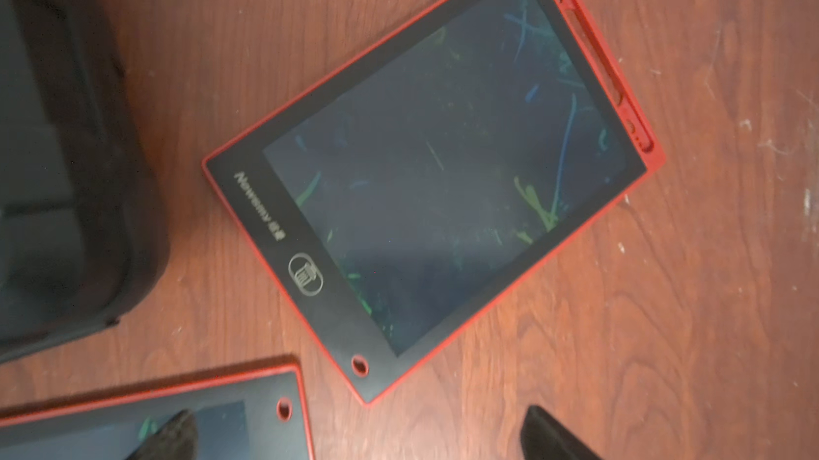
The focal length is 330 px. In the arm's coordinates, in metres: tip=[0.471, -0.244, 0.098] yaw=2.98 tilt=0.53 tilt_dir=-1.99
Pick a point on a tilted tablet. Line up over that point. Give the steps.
Tilted tablet: at (434, 172)
Going straight down, the gripper lands at: (342, 341)
Error right in the image ~ 0.049 m
Error up in the image ~ 0.082 m
Image right, in the arm's axes = (cos(yaw), sin(yaw)) = (cos(2.98), sin(2.98)) = (-0.987, 0.161)
Image up, in the arm's axes = (-sin(yaw), cos(yaw)) = (-0.161, -0.987)
Move = error right * image right + error up * image up = 0.049 * (-0.987, 0.161) + 0.082 * (-0.161, -0.987) = (-0.062, -0.073) m
Goal = tip + move = (0.471, -0.244) + (-0.062, -0.073) = (0.409, -0.317) m
Length of the move = sqrt((-0.062)**2 + (-0.073)**2) = 0.096 m
Lined up before moving (within 0.02 m)? 0.096 >= 0.02, so no
